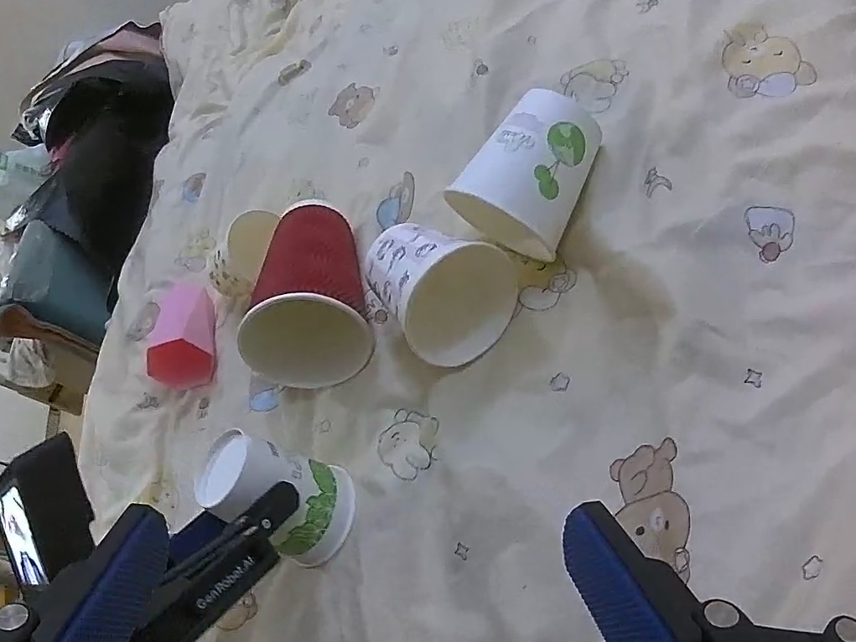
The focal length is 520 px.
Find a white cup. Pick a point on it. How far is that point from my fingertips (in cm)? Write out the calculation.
Where the fingertips would meet: pixel (369, 508), depth ~ 12.9 cm
White cup: pixel (448, 290), depth ~ 25.6 cm
Forward = object depth - fingertip depth = 25.6 - 12.9 = 12.7 cm
Right of the fingertips ~ 4.1 cm
Down from the fingertips ~ -7.4 cm
Straight-line distance = sqrt(forward**2 + right**2 + down**2) = sqrt(12.7**2 + 4.1**2 + (-7.4)**2) = 15.3 cm
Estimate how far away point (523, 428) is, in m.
0.247
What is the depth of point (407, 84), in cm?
41.6
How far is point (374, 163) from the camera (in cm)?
40.6
